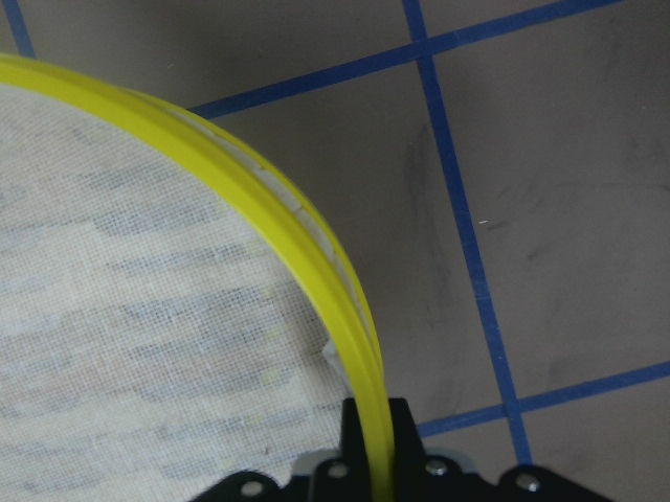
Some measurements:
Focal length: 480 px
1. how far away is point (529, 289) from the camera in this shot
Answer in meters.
0.312 meters
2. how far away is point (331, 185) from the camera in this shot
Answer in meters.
0.309 meters
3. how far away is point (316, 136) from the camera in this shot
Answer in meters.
0.306 meters
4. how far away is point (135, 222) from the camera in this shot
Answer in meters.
0.146 meters
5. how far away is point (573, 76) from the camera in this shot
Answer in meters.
0.298 meters
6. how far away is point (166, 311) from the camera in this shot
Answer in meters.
0.150 meters
